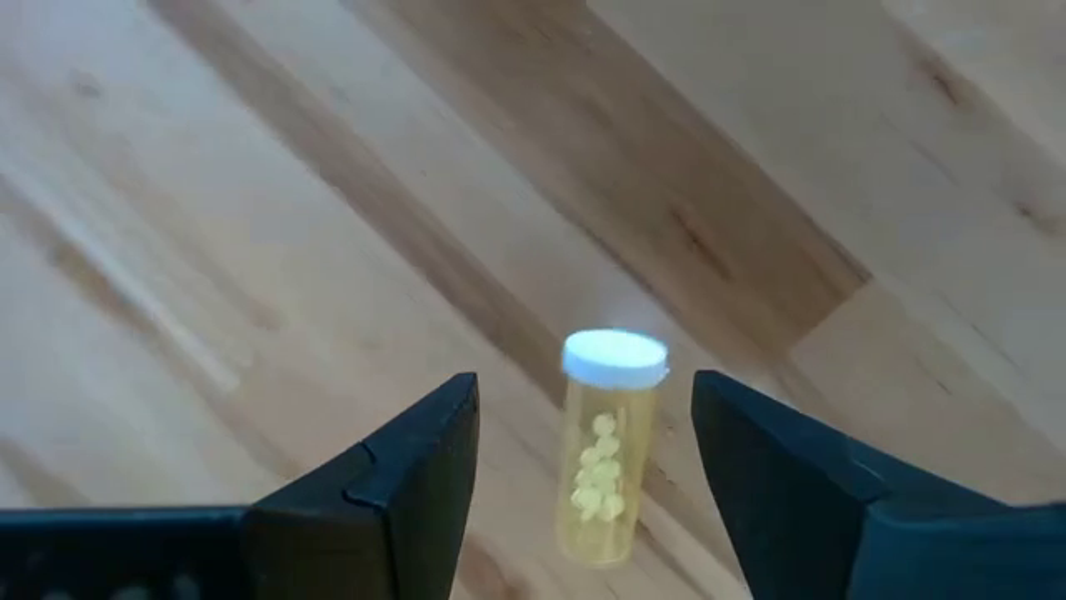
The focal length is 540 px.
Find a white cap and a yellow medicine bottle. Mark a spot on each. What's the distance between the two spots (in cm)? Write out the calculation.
White cap: pixel (615, 354), depth ≈ 14.7 cm
Yellow medicine bottle: pixel (600, 467), depth ≈ 16.1 cm
Gap across the image ≈ 3.5 cm
Depth gap = 16.1 - 14.7 = 1.4 cm
Straight-line distance = sqrt(gap across the image^2 + depth gap^2) = sqrt(3.5^2 + 1.4^2) = 3.8 cm
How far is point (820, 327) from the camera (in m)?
0.14
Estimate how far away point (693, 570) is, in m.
0.17
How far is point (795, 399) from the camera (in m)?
0.15
